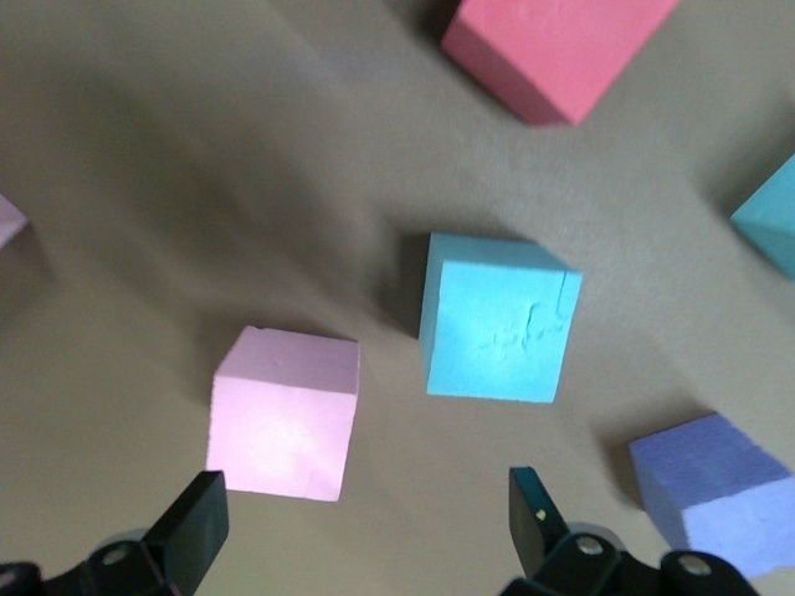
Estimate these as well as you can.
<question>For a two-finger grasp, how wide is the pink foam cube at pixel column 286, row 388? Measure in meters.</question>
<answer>0.061m</answer>
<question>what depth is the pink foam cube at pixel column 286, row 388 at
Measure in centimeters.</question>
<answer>21.0cm</answer>
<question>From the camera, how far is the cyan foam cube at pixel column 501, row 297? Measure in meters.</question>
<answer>0.202m</answer>
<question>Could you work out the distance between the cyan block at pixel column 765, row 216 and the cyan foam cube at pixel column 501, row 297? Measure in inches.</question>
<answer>5.7in</answer>
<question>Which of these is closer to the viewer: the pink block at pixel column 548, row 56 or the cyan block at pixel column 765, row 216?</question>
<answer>The pink block</answer>
